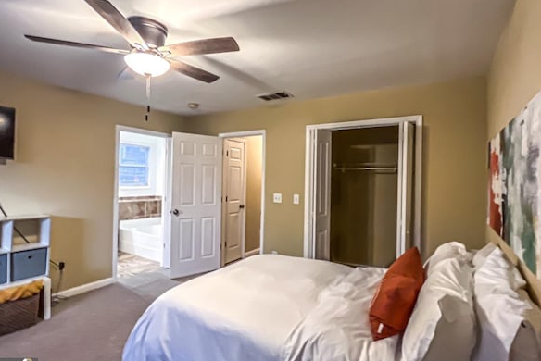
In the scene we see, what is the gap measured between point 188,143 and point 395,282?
3.60m

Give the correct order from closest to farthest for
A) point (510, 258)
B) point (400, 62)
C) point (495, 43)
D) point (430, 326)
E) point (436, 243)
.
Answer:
1. point (430, 326)
2. point (510, 258)
3. point (495, 43)
4. point (400, 62)
5. point (436, 243)

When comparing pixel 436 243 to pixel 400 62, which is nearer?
pixel 400 62

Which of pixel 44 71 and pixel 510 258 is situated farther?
pixel 44 71

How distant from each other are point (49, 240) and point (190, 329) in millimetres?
2508

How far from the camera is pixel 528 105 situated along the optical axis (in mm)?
1318

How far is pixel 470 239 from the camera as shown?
3006 millimetres

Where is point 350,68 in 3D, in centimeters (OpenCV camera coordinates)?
(75, -105, 283)

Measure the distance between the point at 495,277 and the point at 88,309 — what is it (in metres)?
3.68

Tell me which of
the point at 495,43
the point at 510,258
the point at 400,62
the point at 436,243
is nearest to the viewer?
the point at 510,258

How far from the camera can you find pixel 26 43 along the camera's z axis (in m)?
2.44

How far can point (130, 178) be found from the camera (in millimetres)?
6606

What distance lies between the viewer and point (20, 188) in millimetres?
3274

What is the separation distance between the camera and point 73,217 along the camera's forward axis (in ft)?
12.3

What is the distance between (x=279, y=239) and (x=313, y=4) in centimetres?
309

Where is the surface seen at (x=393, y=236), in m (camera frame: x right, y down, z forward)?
(1.86, 0.85, 4.60)

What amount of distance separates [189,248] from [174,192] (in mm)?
849

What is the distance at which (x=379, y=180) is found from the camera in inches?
185

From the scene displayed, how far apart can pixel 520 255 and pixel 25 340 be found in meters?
3.66

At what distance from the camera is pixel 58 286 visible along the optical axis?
11.9 ft

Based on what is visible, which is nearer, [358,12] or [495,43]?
[358,12]

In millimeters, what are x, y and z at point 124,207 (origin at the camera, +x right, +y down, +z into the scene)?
(-3001, 563, 6337)

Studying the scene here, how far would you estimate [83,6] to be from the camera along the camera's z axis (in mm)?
1868
